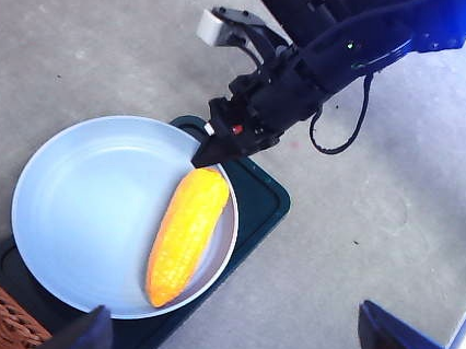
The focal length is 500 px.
[INFO] the corn tip-to-tip length: 14.5cm
[INFO] larger camera distance the tray or the corn: the tray
[INFO] the plate z distance from camera: 48.1cm
[INFO] the corn_width: 4.8cm
[INFO] Euclidean the tray at (261,202)–the corn at (187,235): 11.3cm
